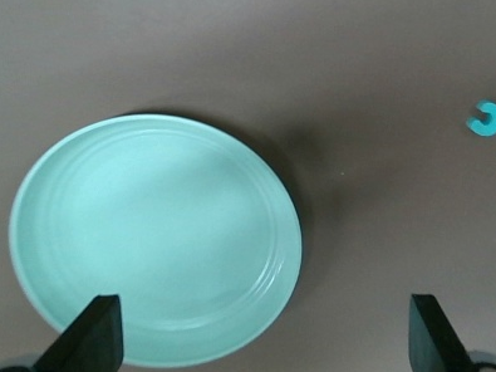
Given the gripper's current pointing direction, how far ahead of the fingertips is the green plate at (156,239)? About 7.4 in
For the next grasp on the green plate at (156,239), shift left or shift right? Left
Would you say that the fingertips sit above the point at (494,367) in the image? Yes
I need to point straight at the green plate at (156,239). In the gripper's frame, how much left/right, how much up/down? Left by 3.7 in, down by 1.6 in
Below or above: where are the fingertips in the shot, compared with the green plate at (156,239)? Below
